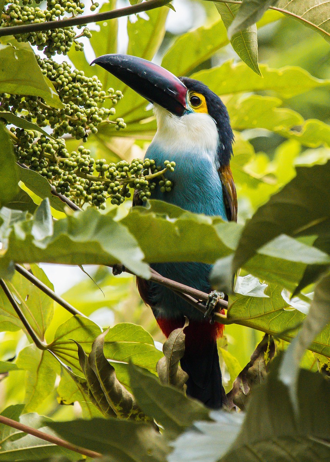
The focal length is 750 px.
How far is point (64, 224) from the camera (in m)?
0.475
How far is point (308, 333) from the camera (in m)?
0.438
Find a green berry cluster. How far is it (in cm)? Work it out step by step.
Location: (83, 170)
Endpoints: (15, 152), (170, 191)
Apparent size = √((170 − 15)² + (191 − 152)²) = 160 px
True size ≈ 13.8 cm
Distance = focal length × true size / apparent size = 750 × 13.8 / 160 = 64.7 cm
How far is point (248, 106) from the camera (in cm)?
92.6
